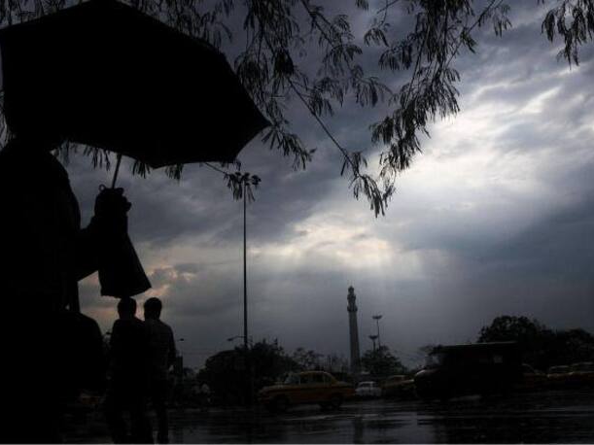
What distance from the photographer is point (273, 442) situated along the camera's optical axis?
802 centimetres

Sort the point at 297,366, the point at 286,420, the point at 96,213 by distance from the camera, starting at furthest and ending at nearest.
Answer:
the point at 297,366
the point at 286,420
the point at 96,213

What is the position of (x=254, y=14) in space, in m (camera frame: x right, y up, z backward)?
(-0.36, 1.75, -4.79)

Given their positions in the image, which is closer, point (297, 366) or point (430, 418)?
point (430, 418)

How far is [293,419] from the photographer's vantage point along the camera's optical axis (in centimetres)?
1541

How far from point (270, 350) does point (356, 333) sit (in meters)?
34.3

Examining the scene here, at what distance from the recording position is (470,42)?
579cm

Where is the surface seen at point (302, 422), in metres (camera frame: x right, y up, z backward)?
(0.14, -4.80, -13.69)

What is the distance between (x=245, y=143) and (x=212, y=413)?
21.6m

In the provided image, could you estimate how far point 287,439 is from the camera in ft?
28.2

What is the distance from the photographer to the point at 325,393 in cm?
2330

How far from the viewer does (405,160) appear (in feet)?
19.5

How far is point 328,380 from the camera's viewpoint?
23.8 metres

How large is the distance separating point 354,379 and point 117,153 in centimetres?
6232

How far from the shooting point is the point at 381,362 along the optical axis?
225 feet

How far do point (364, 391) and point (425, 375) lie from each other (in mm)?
21008

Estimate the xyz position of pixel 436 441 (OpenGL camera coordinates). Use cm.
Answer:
(173, -271, -706)

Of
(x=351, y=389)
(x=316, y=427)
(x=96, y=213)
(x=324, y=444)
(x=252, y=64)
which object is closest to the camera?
(x=96, y=213)

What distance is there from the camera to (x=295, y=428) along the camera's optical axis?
1125cm

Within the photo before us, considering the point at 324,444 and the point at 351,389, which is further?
the point at 351,389

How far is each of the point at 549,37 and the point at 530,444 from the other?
4.17 meters

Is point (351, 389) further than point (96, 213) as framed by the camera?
Yes

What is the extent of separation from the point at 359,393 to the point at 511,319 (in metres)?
27.6
